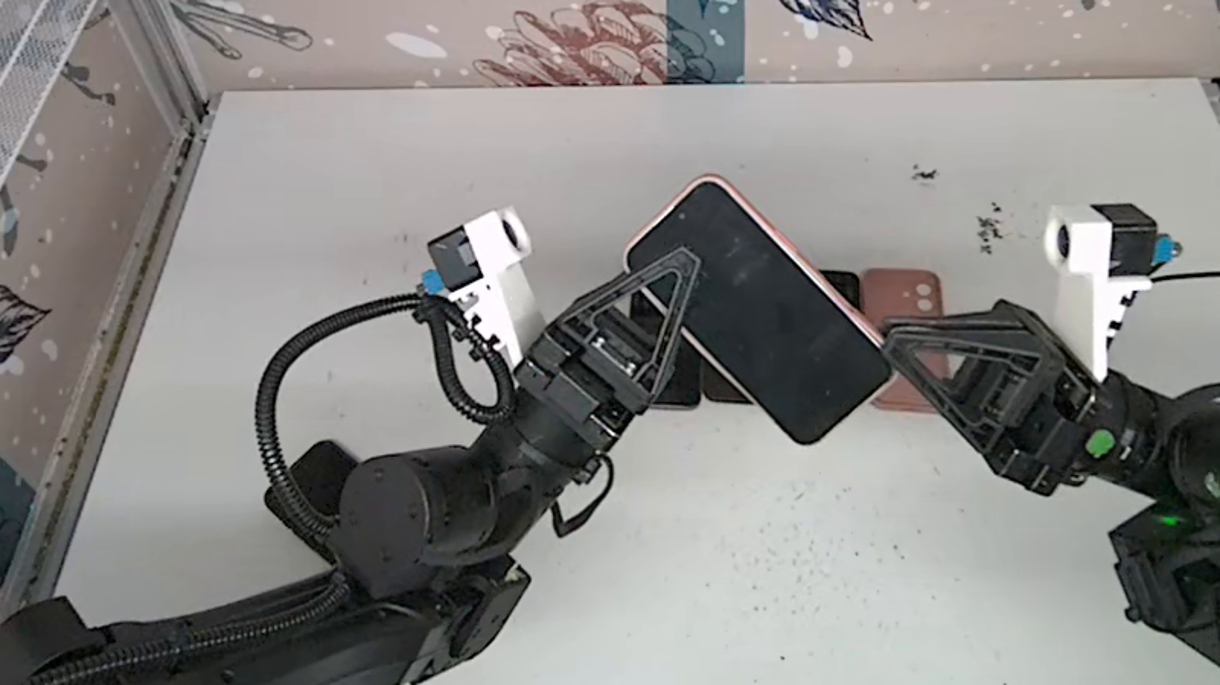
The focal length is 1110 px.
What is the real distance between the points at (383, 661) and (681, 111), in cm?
80.7
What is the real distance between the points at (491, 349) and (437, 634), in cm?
15.3
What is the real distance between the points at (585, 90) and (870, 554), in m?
0.623
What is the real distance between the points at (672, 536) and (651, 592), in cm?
4.8
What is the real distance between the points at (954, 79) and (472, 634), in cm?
86.0
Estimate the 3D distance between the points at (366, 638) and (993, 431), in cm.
33.7
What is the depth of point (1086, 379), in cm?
56.8
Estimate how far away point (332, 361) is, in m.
0.599
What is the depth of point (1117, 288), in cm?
56.5
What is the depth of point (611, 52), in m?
1.266
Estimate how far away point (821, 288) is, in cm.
58.4
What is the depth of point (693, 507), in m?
0.932
